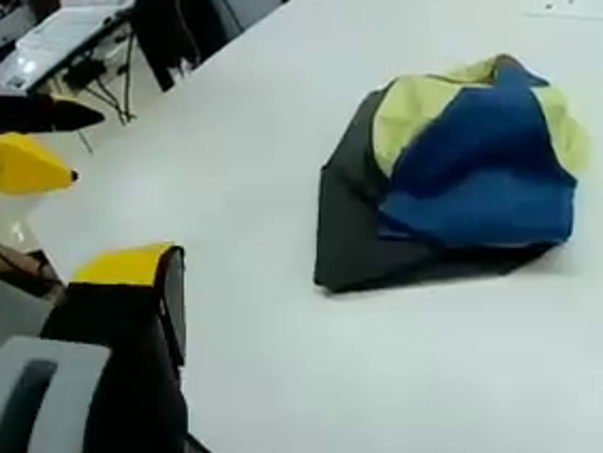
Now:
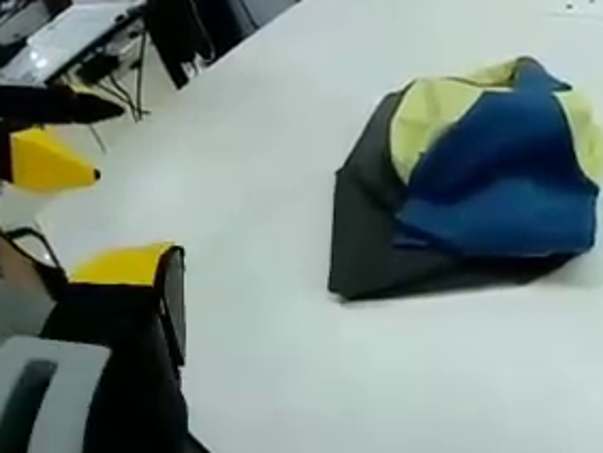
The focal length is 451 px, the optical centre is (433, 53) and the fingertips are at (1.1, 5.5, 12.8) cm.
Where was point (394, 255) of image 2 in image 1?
[379, 247]
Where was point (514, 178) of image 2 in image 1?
[493, 171]
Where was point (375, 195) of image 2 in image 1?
[358, 190]
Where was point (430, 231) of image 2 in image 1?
[413, 224]
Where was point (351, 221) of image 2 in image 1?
[336, 215]
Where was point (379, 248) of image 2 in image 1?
[364, 241]
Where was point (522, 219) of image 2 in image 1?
[501, 210]
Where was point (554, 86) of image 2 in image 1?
[532, 82]
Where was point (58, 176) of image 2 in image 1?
[37, 179]
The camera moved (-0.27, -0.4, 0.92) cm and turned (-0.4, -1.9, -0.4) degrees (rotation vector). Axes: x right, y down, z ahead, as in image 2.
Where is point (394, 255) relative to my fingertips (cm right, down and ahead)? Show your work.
In image 1: (379, 247)
Lens distortion: noticeable, but triangulation still works here
With the camera's turn undone = (379, 247) rotated by (0.4, 1.9, 0.4) degrees = (393, 242)
Shift in y = 242 - 255 = -13 px
Pixels from centre = 242 - 53 = 189 px
Depth = (focal length · move down - pixels from centre · move ahead) / shift = (451 · (-0.4) - 189 · 0.92) / (-13) = (-180.4 - 173.88) / (-13) = -354.28 / (-13) = 27.3 cm
Right of the camera ≈ -2.6 cm
Down from the camera ≈ 13.1 cm
Offset = (right, down, depth) - fingertips = (-2.6, 13.1, 27.3) - (1.1, 5.5, 12.8) = (-3.7, 7.6, 14.5) cm
Between the fingers? no
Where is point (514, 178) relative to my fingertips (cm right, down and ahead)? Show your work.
In image 1: (493, 171)
Lens distortion: small
With the camera's turn undone = (493, 171) rotated by (0.4, 1.9, 0.4) degrees = (507, 169)
Shift in y = 169 - 178 = -9 px, too small to triangulate
Estimated depth ≈ 28.7 cm
Right of the camera ≈ 5.3 cm
Down from the camera ≈ 8.2 cm
Offset = (right, down, depth) - fingertips = (5.3, 8.2, 28.7) - (1.1, 5.5, 12.8) = (4.2, 2.7, 15.9) cm
Between the fingers? no
